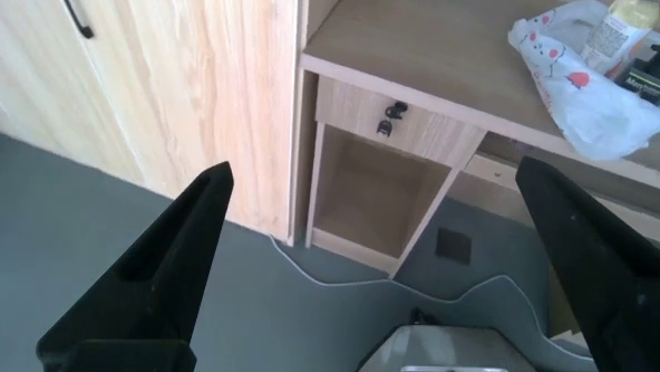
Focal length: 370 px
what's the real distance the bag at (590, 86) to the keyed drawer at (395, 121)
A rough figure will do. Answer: It's about 0.28m.
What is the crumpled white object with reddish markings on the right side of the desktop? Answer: It is a plastic bag.
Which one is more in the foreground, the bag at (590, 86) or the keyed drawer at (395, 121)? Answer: The bag is closest.
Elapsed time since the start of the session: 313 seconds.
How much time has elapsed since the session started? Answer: 313 seconds.
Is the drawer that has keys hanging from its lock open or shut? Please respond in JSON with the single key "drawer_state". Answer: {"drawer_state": "shut"}
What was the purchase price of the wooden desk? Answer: The photo cannot show that.
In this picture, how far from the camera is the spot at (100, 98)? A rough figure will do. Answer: Somewhere near 0.81m.
